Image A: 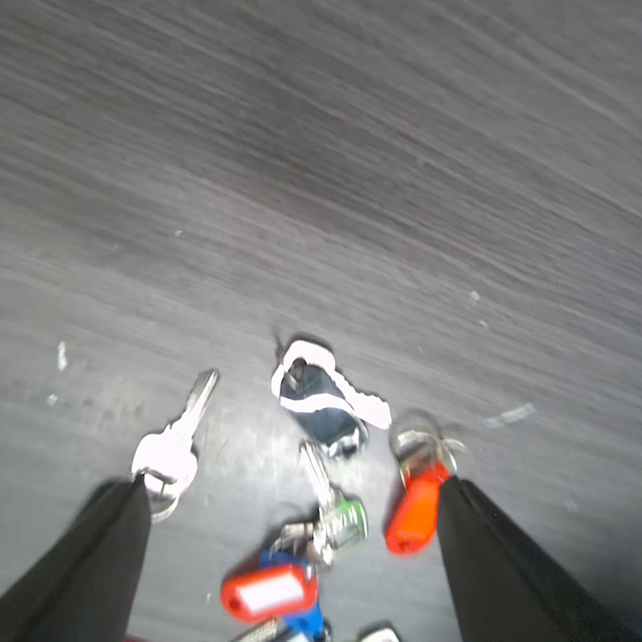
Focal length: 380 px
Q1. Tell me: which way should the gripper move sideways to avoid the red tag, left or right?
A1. Left

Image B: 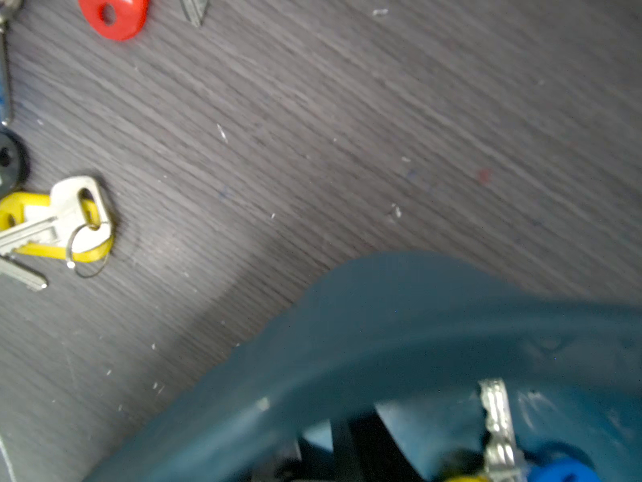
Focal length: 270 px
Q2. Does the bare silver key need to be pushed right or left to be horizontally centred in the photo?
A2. Right

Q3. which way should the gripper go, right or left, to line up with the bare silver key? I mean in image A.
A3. Left

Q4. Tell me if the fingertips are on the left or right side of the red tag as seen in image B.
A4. Right

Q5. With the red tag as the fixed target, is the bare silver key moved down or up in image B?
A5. Up

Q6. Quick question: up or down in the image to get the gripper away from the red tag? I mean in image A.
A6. Up

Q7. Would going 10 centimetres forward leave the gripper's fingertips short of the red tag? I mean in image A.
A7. No

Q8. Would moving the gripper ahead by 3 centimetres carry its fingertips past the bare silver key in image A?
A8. No

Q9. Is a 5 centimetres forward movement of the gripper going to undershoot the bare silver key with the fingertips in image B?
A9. No

